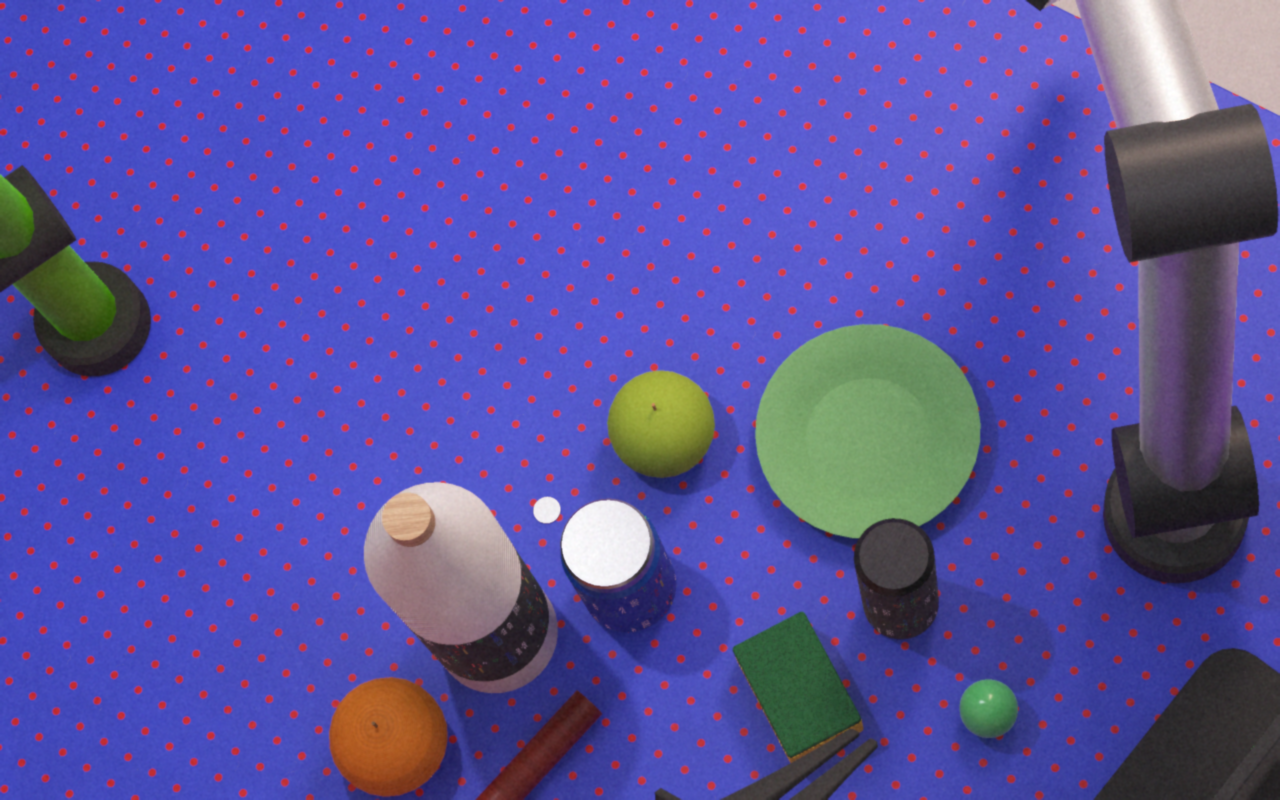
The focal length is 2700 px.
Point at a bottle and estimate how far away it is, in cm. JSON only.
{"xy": [461, 587], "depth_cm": 168.2}
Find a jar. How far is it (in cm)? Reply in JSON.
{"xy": [617, 565], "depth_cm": 180.2}
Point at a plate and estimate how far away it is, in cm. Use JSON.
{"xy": [867, 429], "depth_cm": 193.3}
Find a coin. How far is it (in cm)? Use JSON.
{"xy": [547, 510], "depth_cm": 194.7}
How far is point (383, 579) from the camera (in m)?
1.688
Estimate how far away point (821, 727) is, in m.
1.837
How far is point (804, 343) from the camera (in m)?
1.964
